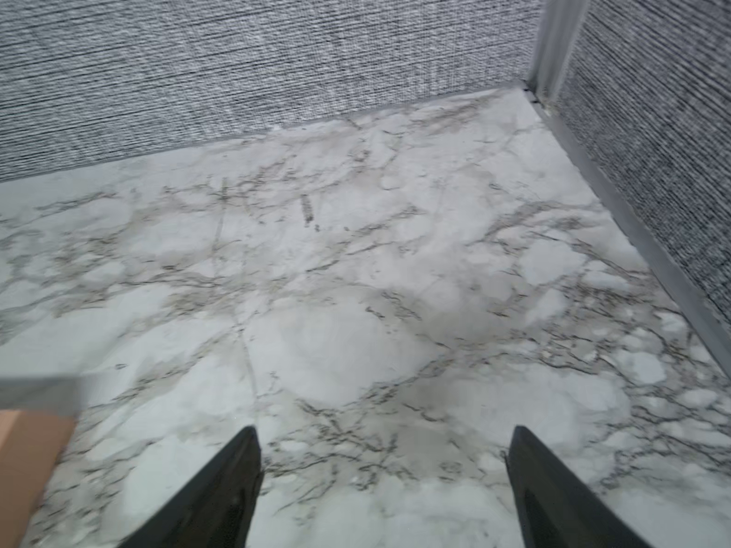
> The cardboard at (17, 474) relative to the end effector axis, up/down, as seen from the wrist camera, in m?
0.125 meters down
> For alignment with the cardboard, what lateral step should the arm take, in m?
0.255 meters to the left
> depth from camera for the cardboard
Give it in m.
0.213 meters
